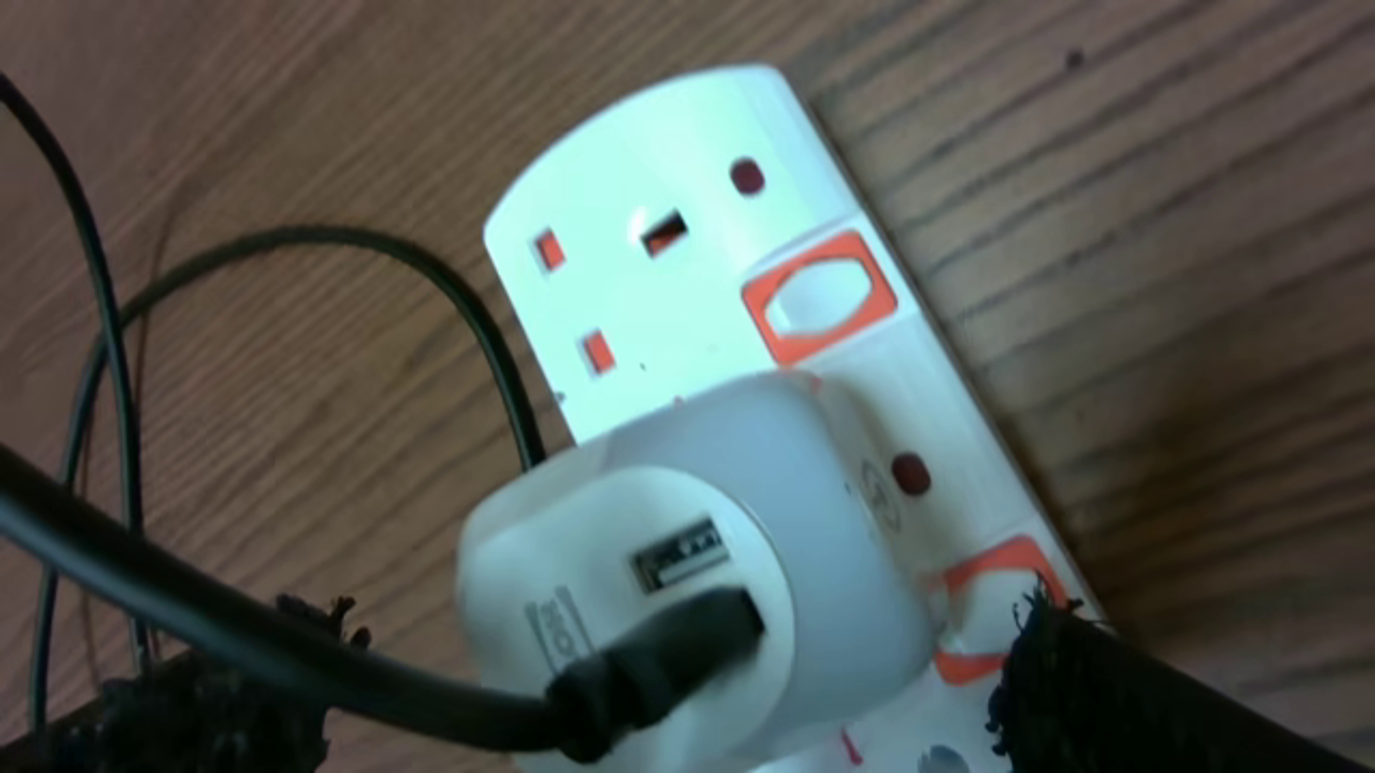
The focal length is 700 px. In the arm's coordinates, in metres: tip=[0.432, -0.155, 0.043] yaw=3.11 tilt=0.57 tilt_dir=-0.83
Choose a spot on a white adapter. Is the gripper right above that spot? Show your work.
White adapter: at (688, 570)
Going straight down, the gripper lands at: (784, 546)
Gap right in the picture ≈ 0.005 m, ignoring height (the point only appears left of the landing spot because of the viewpoint)
Gap up in the picture ≈ 0.013 m, ignoring height (the point only appears below the landing spot because of the viewpoint)
Picture right, in the arm's axes = (cos(yaw), sin(yaw)) = (cos(3.11), sin(3.11)) = (-1.000, 0.032)
Picture up, in the arm's axes = (-sin(yaw), cos(yaw)) = (-0.032, -1.000)
Move = gap right · picture right + gap up · picture up = 0.005 · (-1.000, 0.032) + 0.013 · (-0.032, -1.000) = (-0.005, -0.013) m
Goal = tip + move = (0.432, -0.155) + (-0.005, -0.013) = (0.427, -0.168) m
Length of the move = √((-0.005)² + (-0.013)²) = 0.014 m
Lined up (within 0.02 m)? 0.014 < 0.02, so yes
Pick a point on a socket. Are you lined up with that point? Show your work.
Socket: at (688, 215)
Going straight down, the gripper lands at: (784, 546)
Gap right in the picture ≈ -0.010 m
Gap up in the picture ≈ 0.064 m
Picture right, in the arm's axes = (cos(yaw), sin(yaw)) = (cos(3.11), sin(3.11)) = (-1.000, 0.032)
Picture up, in the arm's axes = (-sin(yaw), cos(yaw)) = (-0.032, -1.000)
Move = gap right · picture right + gap up · picture up = -0.010 · (-1.000, 0.032) + 0.064 · (-0.032, -1.000) = (0.008, -0.064) m
Goal = tip + move = (0.432, -0.155) + (0.008, -0.064) = (0.440, -0.219) m
Length of the move = √(0.008² + (-0.064)²) = 0.064 m
Lined up (within 0.02 m)? 0.064 ≥ 0.02, so no
